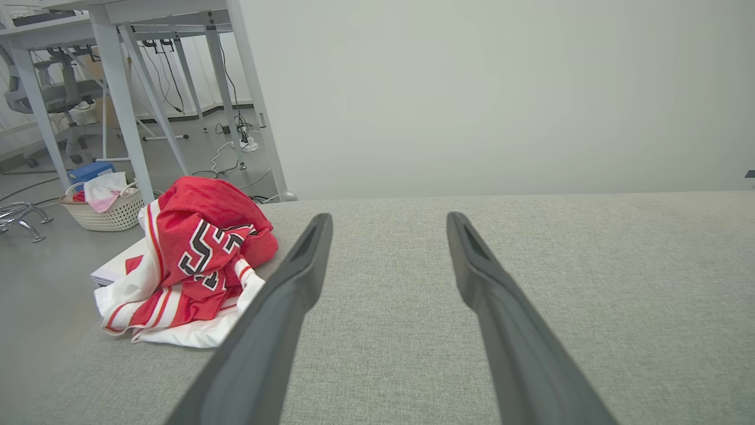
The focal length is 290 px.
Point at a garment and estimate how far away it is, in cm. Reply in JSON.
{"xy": [188, 259], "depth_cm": 25.1}
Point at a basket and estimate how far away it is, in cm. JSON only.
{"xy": [115, 221], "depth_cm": 109.8}
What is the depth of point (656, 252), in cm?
31.0
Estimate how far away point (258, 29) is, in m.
0.571
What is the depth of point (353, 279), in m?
0.314
